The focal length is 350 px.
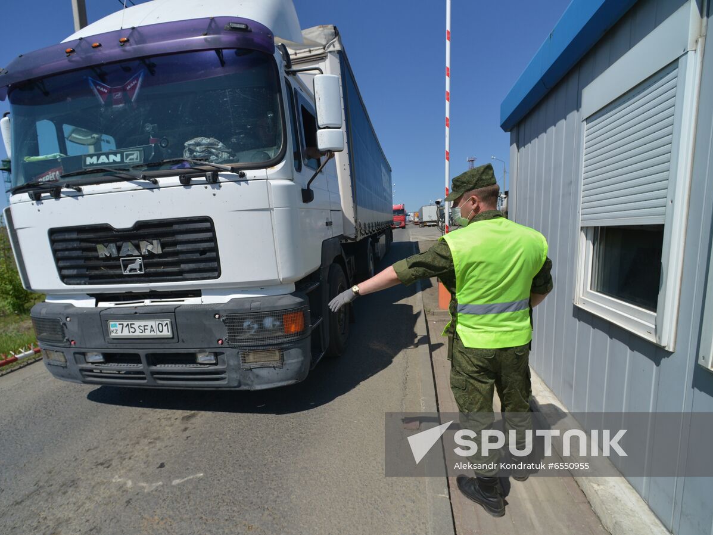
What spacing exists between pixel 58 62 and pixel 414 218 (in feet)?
214

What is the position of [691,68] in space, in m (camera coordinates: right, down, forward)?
(1.54, -0.92, 1.61)

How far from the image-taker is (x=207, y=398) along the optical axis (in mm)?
3561

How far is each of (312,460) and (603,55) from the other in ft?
11.5

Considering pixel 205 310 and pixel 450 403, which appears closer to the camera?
pixel 205 310

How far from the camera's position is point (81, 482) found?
2.46 m

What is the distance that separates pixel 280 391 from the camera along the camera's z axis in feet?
12.0

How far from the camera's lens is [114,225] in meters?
2.69

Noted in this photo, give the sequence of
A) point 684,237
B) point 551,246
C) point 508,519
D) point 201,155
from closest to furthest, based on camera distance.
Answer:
point 684,237, point 508,519, point 201,155, point 551,246

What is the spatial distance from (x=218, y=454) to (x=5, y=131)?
3.48 meters

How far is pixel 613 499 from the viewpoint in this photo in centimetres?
207

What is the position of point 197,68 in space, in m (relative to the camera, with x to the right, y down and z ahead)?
(-1.22, -1.52, 2.67)

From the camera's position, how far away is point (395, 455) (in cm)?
260

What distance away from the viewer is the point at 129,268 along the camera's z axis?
110 inches

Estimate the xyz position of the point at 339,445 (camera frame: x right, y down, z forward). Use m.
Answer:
(-0.14, 1.40, 2.74)

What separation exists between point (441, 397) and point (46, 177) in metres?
3.99

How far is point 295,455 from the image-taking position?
264 centimetres

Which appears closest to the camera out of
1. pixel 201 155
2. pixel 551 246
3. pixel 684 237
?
pixel 684 237

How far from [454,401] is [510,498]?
44.6 inches

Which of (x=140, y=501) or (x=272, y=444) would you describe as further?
(x=272, y=444)

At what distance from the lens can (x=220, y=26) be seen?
2.61 metres

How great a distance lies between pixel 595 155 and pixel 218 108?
2.80 meters

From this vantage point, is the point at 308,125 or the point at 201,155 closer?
the point at 201,155
